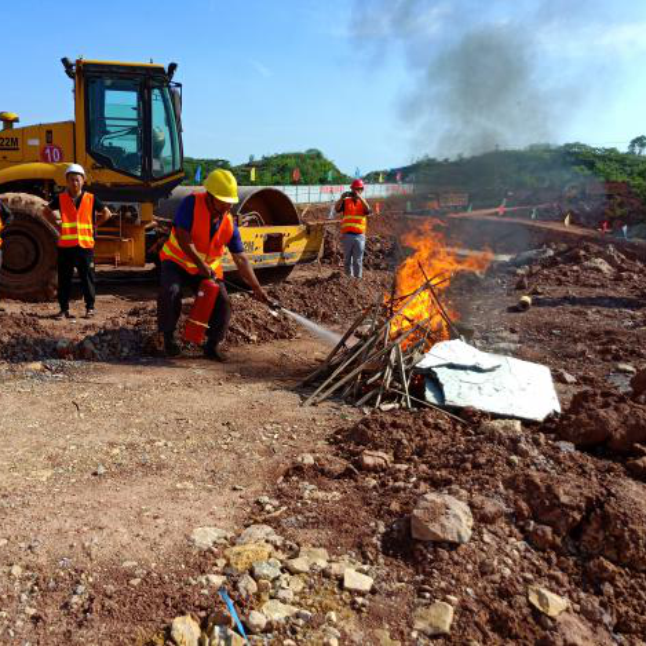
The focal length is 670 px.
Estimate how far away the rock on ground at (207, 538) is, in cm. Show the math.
Endpoints: (189, 537), (230, 537)
Actual span ≈ 18.9 cm
Span in pixels = 230 - 189 = 41 px
Distance from the camera = focal length · actual span / span in pixels = 670 · 18.9 / 41 = 308.9 cm
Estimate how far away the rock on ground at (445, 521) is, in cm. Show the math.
Endpoints: (409, 518), (473, 518)
Actual span ≈ 28.2 cm
Span in pixels = 473 - 409 = 64 px
Distance from the camera = focal length · actual span / span in pixels = 670 · 28.2 / 64 = 295.2 cm
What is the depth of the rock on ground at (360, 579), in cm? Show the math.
Endpoints: (342, 581), (374, 581)
Actual span ≈ 13.2 cm
Span in pixels = 374 - 342 = 32 px
Distance from the camera = focal length · actual span / span in pixels = 670 · 13.2 / 32 = 276.4 cm
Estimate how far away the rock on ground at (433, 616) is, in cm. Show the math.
Endpoints: (413, 619), (453, 619)
Actual span ≈ 15.6 cm
Span in pixels = 453 - 413 = 40 px
Distance from the camera = focal length · actual span / span in pixels = 670 · 15.6 / 40 = 261.3 cm
